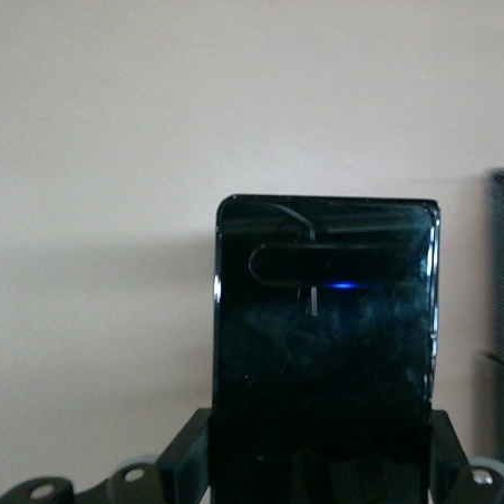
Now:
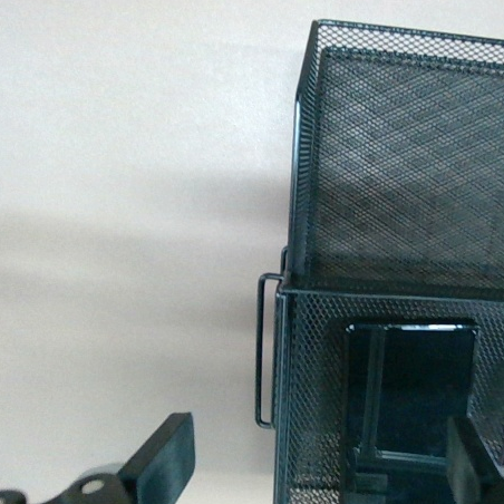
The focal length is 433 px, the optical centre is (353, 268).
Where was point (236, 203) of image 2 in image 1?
hidden
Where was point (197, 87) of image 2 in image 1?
hidden
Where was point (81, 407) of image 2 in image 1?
out of view
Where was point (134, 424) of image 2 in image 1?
out of view
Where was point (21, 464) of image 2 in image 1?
out of view
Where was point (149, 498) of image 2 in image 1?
on the gripper
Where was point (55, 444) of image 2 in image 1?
out of view
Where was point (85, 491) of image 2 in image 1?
on the gripper
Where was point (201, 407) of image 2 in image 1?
out of view
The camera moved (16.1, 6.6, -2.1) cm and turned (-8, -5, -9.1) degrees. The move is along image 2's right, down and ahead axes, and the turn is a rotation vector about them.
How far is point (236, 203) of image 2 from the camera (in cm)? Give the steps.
Match in image 1: hidden, so can't triangulate
Depth by eye ~ 33.7 cm
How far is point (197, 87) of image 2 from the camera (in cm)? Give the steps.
Match in image 1: hidden, so can't triangulate
Depth by eye ~ 31.4 cm
